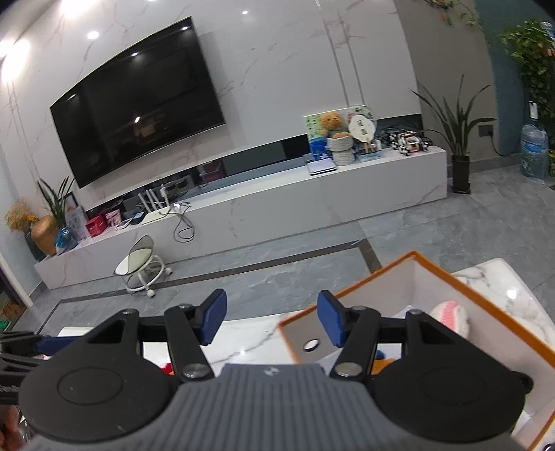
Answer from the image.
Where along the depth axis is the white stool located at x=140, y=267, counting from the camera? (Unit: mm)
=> Depth: 1333mm.
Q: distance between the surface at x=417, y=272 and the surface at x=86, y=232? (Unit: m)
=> Estimated: 2.263m.
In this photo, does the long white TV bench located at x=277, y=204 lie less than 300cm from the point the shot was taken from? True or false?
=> True
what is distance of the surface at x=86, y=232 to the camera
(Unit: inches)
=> 69.2in, roughly.
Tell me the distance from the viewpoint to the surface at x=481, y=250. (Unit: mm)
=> 907mm.
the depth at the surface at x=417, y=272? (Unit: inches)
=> Close to 13.0in.
